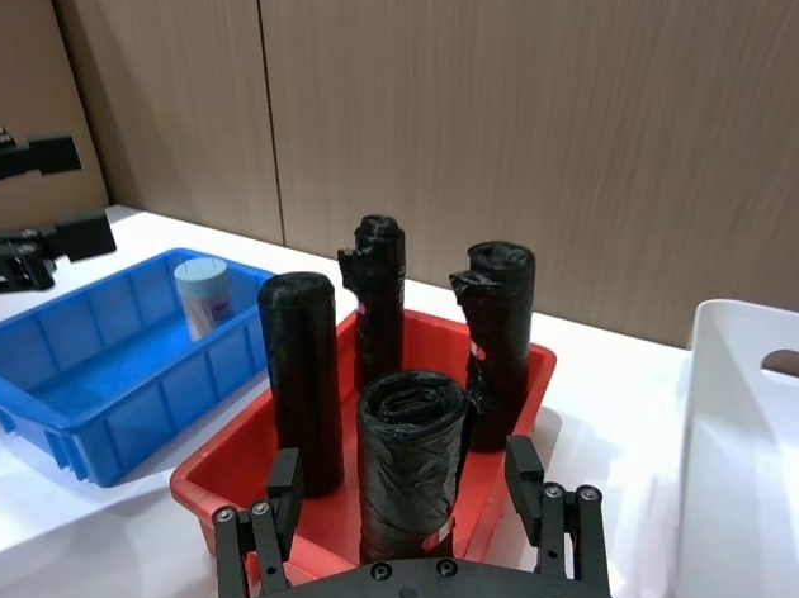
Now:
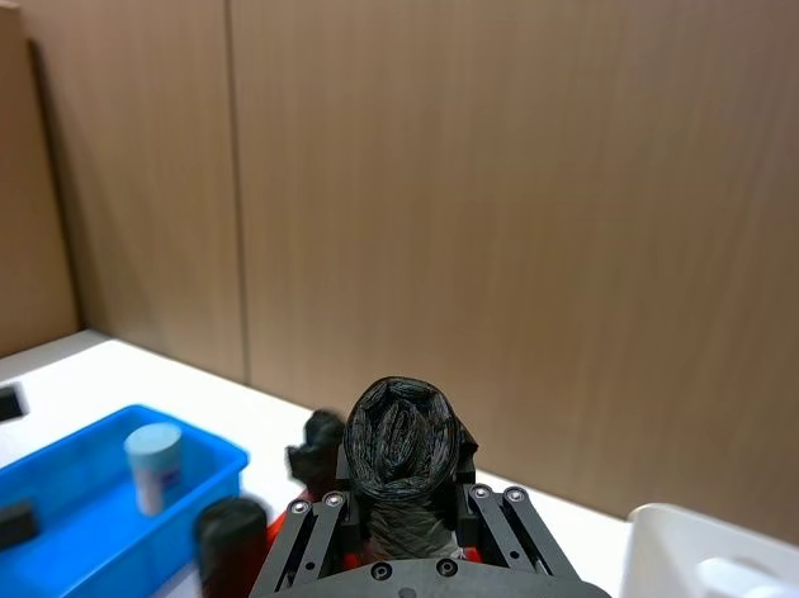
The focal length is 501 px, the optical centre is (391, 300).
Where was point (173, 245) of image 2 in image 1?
[198, 99]
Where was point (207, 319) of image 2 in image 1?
[239, 179]
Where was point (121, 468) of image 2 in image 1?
[170, 310]
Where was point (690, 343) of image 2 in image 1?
[764, 144]
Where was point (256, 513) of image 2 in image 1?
[322, 281]
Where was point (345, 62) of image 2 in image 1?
out of view
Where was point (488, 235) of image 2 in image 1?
[541, 42]
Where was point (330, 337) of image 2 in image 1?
[368, 183]
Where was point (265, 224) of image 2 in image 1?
[295, 63]
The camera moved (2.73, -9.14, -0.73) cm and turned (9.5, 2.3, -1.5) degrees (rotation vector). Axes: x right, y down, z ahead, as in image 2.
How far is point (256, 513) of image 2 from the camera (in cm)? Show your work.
Same point in image 1: (322, 281)
Lens distortion: small
Corrected for the turn = (322, 281) rotated by (-9.5, -2.3, 1.5) degrees = (300, 362)
Parallax in y = 362 - 513 = -151 px
Pixels from centre = 362 - 300 = 62 px
Depth = (focal length * move down - pixels from centre * move ahead) / parallax = (501 * (-9.14) - 62 * (-0.73)) / (-151) = (-4579.14 - (-45.26)) / (-151) = -4533.88 / (-151) = 30.0 cm
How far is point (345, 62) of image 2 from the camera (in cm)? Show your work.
Same point in image 1: out of view, so can't triangulate
Depth by eye ≈ 53.0 cm
